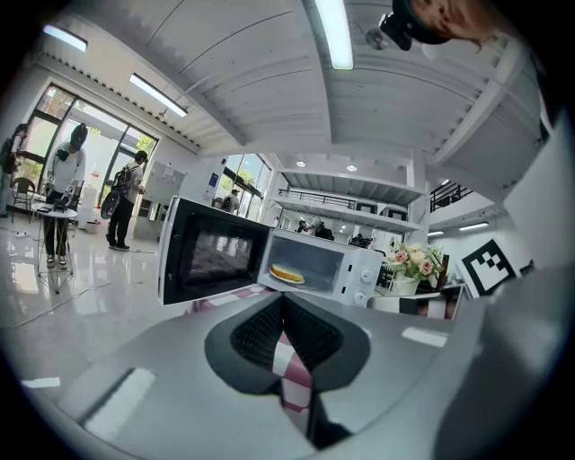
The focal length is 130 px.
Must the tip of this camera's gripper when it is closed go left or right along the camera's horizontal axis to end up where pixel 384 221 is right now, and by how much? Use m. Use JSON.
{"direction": "right", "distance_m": 1.097}

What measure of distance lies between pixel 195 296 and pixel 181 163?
4.18 metres

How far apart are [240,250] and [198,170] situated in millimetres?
4298

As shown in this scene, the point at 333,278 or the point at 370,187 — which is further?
the point at 370,187

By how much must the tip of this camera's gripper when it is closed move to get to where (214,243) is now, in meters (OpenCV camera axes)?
(-0.191, -0.012, 0.218)

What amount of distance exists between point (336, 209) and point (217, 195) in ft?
13.69

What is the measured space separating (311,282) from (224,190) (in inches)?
193.43

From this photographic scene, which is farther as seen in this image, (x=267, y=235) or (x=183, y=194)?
(x=183, y=194)

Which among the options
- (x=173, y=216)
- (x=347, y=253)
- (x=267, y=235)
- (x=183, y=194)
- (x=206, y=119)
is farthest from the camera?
(x=183, y=194)

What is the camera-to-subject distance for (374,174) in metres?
3.87

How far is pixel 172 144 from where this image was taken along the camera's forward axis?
2.56 m

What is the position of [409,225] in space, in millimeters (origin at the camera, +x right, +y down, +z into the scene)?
(1354, -33, 1167)

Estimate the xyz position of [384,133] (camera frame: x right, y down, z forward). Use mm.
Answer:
(1569, -1486, 1570)

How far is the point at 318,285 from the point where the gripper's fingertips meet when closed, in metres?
0.42

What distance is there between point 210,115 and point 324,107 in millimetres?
1933

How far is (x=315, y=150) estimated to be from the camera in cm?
220.9

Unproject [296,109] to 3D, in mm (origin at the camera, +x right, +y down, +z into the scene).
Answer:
(187, -1830, 1678)

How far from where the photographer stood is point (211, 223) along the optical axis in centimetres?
30.4

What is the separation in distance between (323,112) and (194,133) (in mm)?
3206

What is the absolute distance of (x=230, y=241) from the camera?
37.9 cm

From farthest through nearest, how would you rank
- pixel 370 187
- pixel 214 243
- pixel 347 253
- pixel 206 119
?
1. pixel 206 119
2. pixel 370 187
3. pixel 347 253
4. pixel 214 243

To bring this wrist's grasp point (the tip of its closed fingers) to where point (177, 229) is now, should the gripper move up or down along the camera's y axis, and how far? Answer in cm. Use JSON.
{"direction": "up", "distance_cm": 5.0}

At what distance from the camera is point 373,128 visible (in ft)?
5.17

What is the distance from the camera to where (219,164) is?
413.4cm

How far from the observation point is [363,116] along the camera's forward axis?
145.0cm

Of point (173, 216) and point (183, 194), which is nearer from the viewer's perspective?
point (173, 216)

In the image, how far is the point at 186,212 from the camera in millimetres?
238
